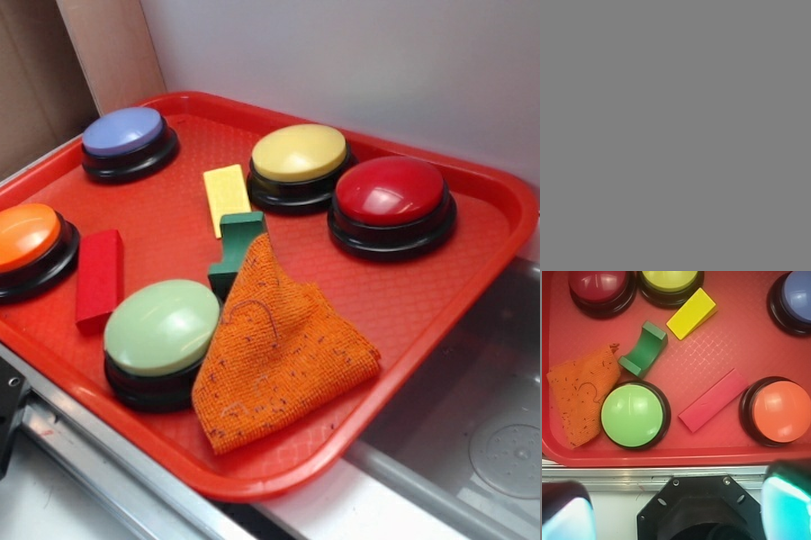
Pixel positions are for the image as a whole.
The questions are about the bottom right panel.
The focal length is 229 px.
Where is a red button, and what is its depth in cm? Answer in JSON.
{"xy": [597, 274], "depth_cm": 26.1}
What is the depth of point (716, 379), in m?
0.29
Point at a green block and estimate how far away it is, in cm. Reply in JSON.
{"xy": [646, 349], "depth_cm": 27.9}
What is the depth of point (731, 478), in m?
0.27
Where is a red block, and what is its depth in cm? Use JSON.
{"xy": [713, 401], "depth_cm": 27.6}
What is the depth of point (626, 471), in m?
0.28
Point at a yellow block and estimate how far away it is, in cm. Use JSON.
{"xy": [691, 313], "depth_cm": 27.9}
